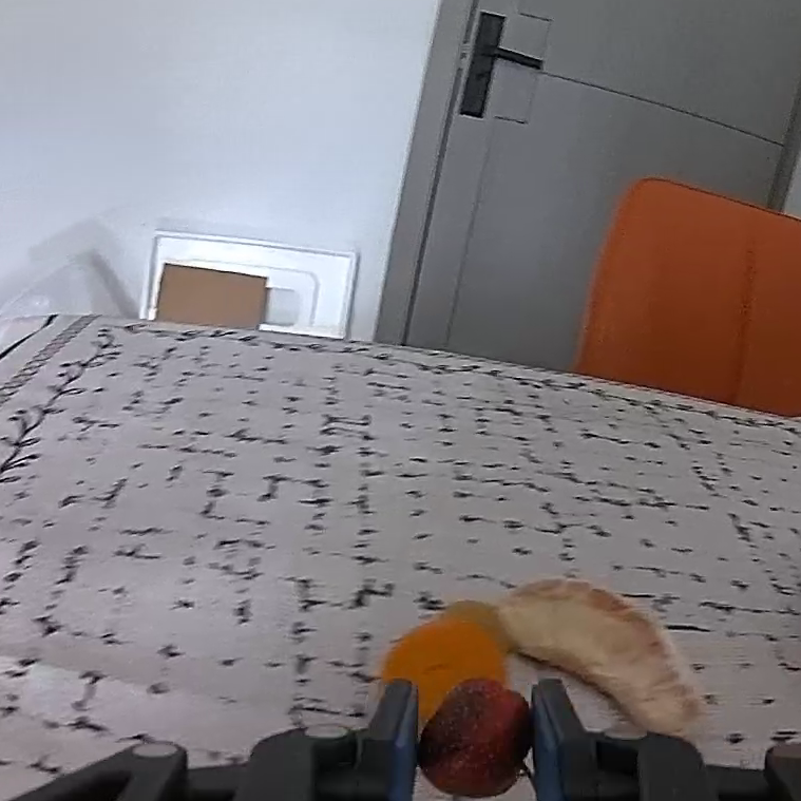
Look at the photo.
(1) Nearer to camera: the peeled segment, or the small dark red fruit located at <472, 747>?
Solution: small dark red fruit
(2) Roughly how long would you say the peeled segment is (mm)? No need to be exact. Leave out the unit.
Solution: 83
